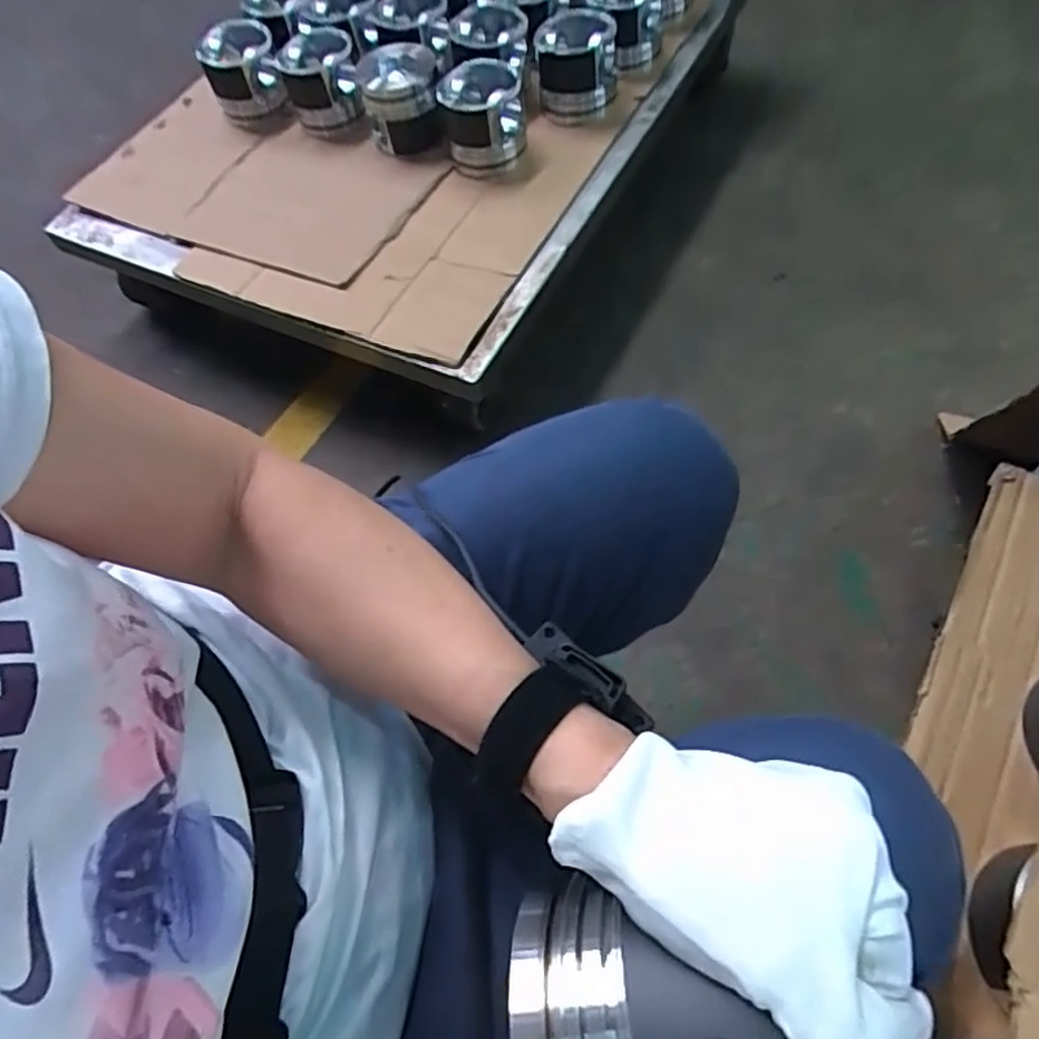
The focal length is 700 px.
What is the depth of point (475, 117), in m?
0.901
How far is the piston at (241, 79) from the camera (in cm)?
104.3
